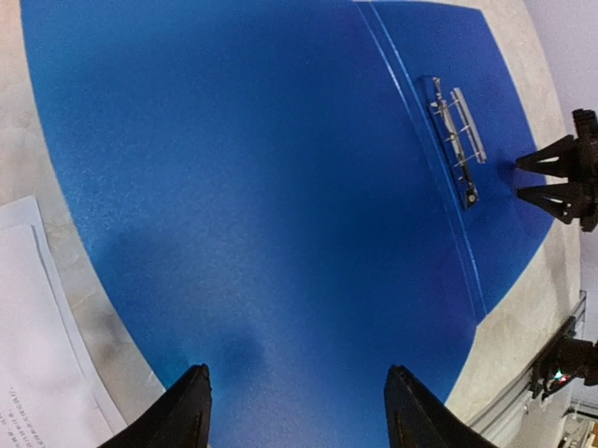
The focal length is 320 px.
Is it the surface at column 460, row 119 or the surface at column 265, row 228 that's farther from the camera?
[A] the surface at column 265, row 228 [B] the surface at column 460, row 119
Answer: B
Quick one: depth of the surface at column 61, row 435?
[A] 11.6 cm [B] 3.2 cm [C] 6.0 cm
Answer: A
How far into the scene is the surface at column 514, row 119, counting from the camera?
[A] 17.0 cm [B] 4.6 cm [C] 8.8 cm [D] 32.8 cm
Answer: D
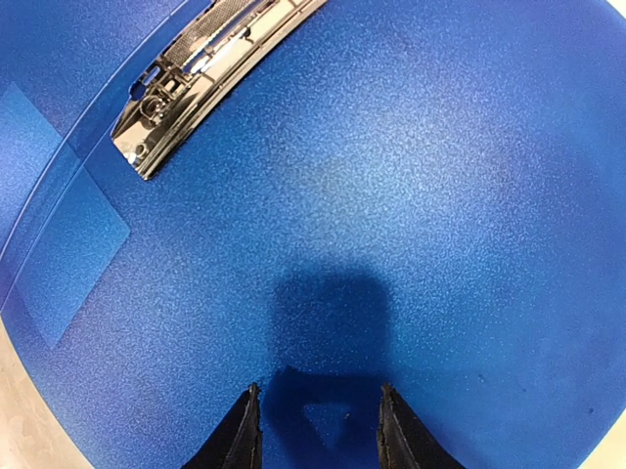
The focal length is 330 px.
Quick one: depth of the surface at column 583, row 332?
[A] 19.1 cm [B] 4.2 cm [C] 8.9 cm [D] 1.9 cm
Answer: C
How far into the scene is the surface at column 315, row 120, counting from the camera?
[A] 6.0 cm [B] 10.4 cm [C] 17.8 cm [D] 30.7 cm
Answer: B
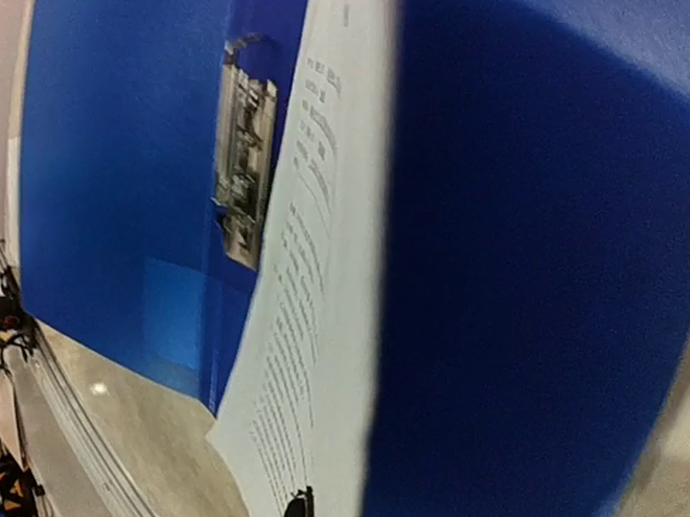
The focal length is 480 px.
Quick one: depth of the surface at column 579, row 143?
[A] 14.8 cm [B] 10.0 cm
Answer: A
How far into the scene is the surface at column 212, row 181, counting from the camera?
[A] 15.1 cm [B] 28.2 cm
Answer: B
